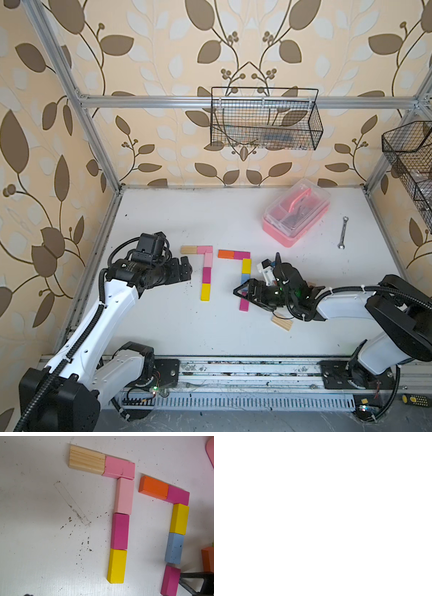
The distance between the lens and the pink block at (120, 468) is 24.3 centimetres.
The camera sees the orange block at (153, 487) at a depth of 26.9 centimetres.
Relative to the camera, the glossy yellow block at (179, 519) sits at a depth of 28.9 centimetres.
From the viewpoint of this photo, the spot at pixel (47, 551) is 19.9 centimetres away.
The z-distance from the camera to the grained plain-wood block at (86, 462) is 22.1 centimetres.
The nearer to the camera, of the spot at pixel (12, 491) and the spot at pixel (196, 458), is the spot at pixel (12, 491).
